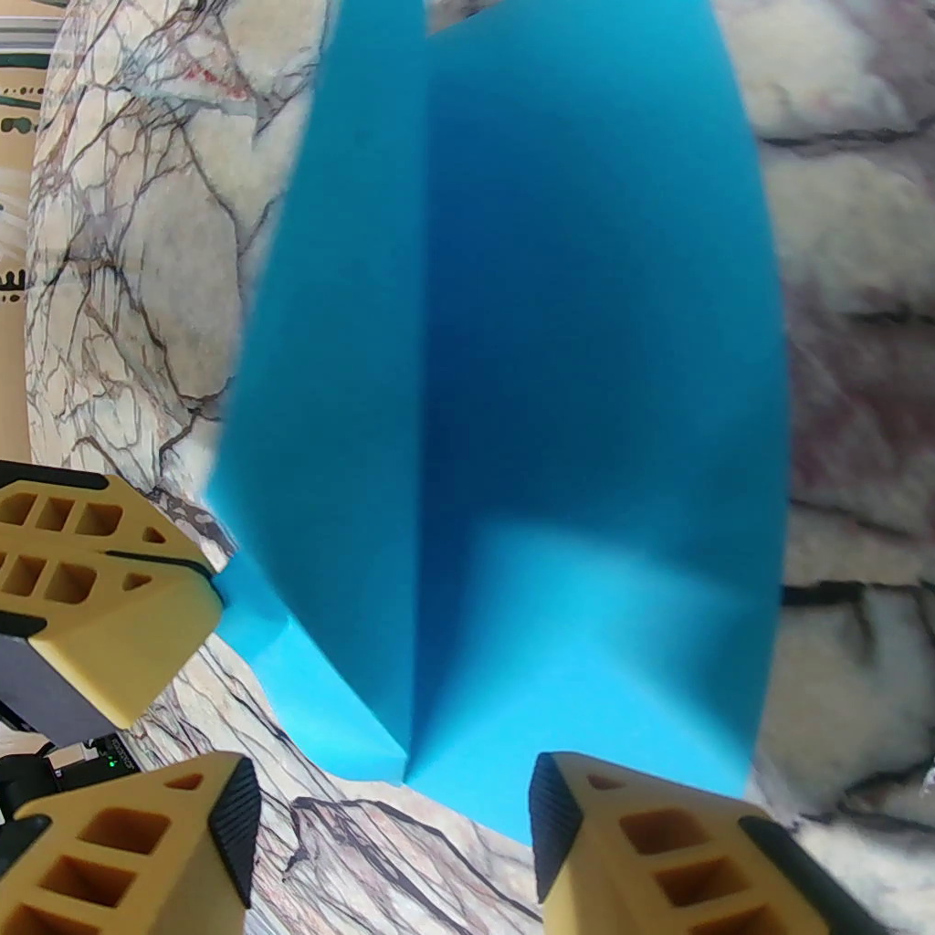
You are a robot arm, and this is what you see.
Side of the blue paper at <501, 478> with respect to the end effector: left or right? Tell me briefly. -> Right, judging by the image.
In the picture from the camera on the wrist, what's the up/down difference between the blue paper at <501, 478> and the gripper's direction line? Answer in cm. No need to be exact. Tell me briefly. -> Go 3 cm up.
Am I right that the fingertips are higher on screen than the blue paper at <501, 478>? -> No.
